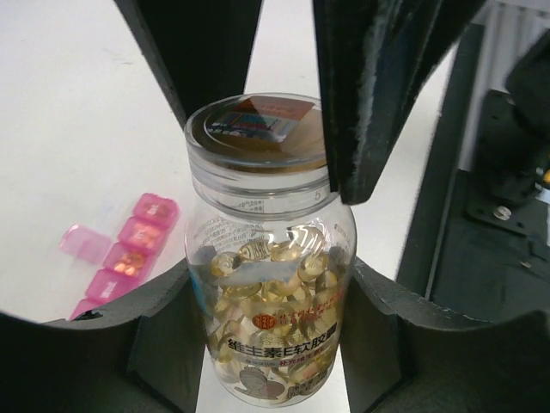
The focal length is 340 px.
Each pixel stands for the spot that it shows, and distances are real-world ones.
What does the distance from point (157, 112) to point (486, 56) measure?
0.456m

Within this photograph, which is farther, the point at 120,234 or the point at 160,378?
the point at 120,234

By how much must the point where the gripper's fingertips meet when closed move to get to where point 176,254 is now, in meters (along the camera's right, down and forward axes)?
(-0.094, 0.023, 0.171)

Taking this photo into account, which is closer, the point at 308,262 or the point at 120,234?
the point at 308,262

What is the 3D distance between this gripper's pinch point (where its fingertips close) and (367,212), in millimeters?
220

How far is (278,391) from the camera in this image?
113 mm

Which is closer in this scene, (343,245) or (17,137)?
(343,245)

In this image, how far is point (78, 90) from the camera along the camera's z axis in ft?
1.375

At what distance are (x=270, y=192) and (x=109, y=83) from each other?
1.425 feet

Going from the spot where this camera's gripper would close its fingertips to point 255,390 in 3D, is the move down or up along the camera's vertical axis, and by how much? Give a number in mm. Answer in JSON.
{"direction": "down", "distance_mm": 44}

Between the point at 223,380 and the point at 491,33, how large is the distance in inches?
23.66

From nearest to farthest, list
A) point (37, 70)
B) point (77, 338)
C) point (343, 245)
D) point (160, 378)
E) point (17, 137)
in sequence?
point (77, 338) → point (160, 378) → point (343, 245) → point (17, 137) → point (37, 70)

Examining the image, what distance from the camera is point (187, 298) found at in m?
0.098

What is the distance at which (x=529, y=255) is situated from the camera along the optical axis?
0.327m

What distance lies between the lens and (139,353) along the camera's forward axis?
65mm

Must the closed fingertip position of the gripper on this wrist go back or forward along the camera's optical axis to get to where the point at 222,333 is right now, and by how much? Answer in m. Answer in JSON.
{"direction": "back", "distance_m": 0.046}

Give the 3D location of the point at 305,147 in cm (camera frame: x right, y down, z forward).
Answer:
(0.7, -1.5, 7.8)

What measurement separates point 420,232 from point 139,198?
0.949ft

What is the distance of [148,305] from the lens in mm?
80

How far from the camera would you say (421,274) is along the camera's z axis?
0.319 m

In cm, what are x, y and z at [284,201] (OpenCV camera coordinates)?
(0.2, -0.2, 8.1)

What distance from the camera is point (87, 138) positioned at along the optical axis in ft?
1.258

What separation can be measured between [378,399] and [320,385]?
0.163 feet

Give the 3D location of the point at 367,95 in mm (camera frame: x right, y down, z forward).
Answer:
(17, -21, 62)

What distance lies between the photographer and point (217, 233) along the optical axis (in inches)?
3.62

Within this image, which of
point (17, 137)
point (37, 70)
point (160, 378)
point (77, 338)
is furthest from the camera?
point (37, 70)

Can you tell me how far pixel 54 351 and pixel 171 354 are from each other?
0.042 m
